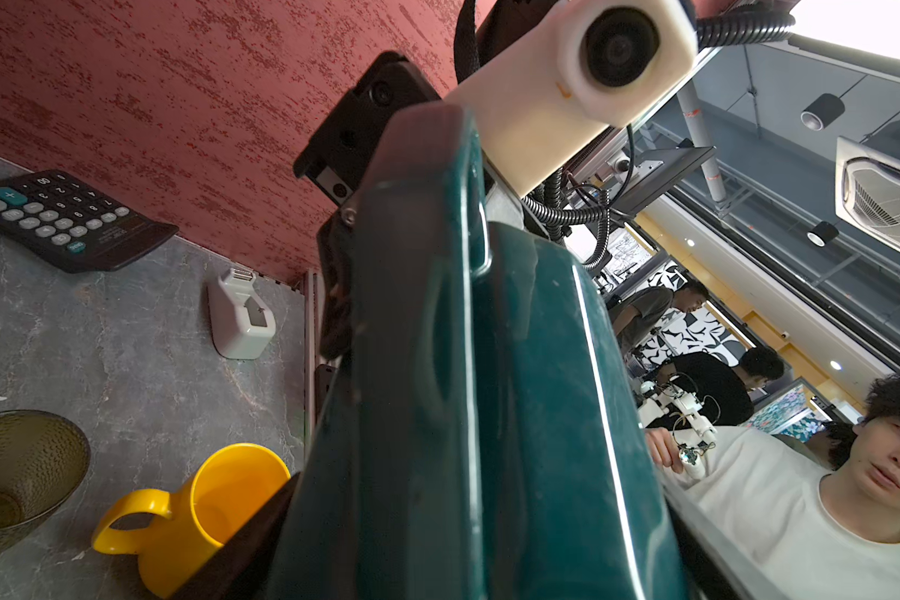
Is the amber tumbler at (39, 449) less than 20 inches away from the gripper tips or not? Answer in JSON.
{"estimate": true}
